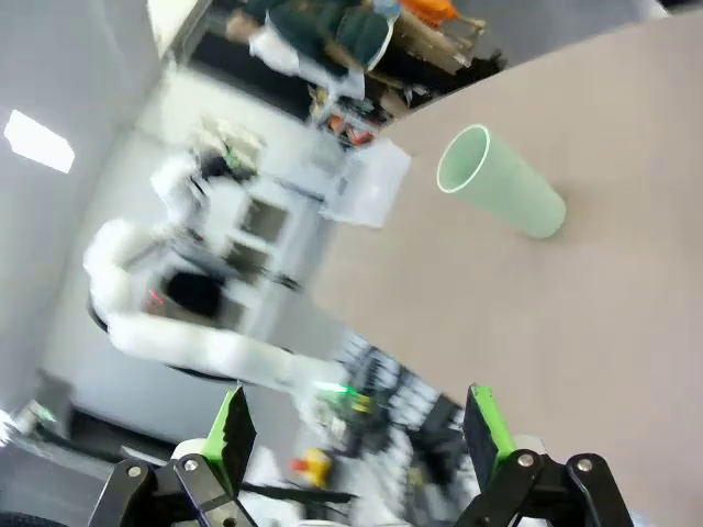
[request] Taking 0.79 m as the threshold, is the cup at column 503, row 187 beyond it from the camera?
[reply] Nope
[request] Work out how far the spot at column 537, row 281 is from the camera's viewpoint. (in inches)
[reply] 18.3 in
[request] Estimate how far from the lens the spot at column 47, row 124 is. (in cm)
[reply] 186.5 cm
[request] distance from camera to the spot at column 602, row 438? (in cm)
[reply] 31.2 cm
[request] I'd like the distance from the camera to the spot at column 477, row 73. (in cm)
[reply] 219.3 cm
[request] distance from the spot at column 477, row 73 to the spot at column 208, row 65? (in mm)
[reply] 2907 mm
